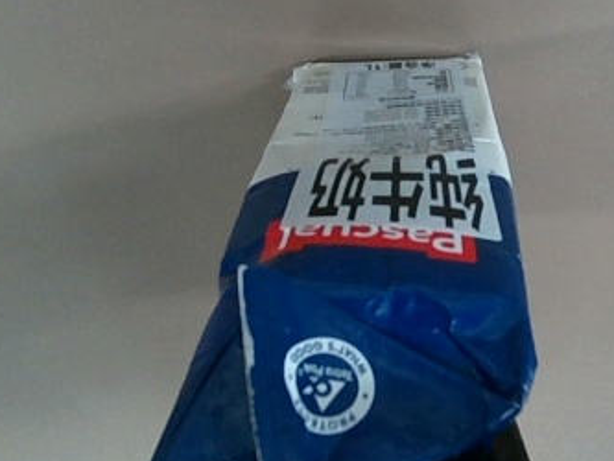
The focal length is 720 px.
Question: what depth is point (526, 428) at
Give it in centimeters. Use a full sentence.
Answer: Point (526, 428) has a depth from the camera of 38.8 cm.

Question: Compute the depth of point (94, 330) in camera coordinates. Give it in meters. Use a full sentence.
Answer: Looking through the camera, point (94, 330) is about 0.378 m away.

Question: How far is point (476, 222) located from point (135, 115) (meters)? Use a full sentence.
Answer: Between point (476, 222) and point (135, 115), the distance is 0.189 m.

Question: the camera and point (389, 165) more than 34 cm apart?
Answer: No

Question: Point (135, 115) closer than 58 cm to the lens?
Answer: Yes

